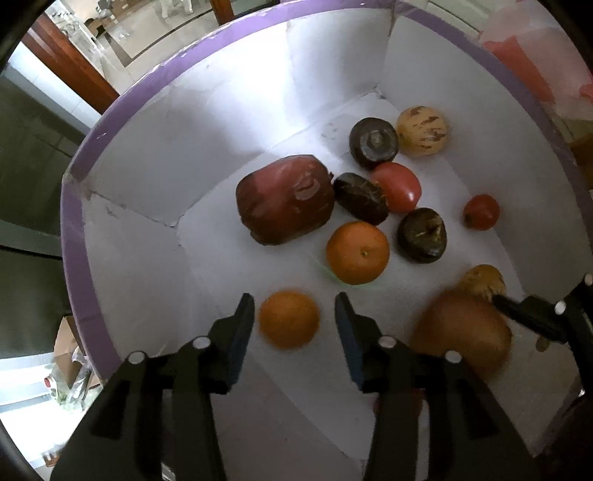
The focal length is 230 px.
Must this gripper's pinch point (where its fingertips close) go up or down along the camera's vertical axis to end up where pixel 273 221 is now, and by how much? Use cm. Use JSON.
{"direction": "up", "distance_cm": 4.8}

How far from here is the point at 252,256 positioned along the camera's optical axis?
174 mm

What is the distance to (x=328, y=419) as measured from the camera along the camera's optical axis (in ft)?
0.496

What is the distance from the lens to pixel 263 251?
6.85 inches

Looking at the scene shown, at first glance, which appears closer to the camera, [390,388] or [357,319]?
[390,388]

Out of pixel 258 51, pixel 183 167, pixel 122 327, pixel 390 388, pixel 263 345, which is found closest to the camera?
pixel 390 388

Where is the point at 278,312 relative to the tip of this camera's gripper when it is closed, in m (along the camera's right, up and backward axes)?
(-0.011, -0.010, -0.013)

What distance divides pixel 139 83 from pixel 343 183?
0.138 meters

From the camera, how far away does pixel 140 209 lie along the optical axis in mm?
136

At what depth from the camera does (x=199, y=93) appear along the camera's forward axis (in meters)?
0.103

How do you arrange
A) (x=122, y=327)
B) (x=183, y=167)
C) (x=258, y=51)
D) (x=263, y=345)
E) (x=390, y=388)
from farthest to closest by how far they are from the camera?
(x=263, y=345)
(x=183, y=167)
(x=258, y=51)
(x=122, y=327)
(x=390, y=388)

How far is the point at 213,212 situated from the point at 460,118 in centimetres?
22.1

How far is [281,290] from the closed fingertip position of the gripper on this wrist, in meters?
0.039

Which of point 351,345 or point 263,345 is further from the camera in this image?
point 263,345

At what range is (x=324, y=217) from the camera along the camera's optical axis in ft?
0.478

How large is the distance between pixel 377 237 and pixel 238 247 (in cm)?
10.4

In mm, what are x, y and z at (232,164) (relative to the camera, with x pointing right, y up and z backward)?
(-52, 65, -174)

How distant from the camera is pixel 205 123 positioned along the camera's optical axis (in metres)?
0.124

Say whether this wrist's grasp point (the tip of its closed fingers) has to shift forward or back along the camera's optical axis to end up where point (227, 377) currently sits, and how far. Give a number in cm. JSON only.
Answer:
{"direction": "back", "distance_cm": 6.0}

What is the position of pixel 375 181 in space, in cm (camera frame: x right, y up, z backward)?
(5.8, 4.6, -15.6)

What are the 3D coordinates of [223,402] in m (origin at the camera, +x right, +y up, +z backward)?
(-0.041, -0.090, -0.102)

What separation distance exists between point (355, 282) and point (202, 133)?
14.1 cm

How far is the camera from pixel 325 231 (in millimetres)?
172

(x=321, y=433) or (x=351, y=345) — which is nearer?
(x=351, y=345)

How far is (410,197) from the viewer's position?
0.148 meters

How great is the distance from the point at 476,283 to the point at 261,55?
218mm

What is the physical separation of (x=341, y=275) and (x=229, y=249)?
8.9cm
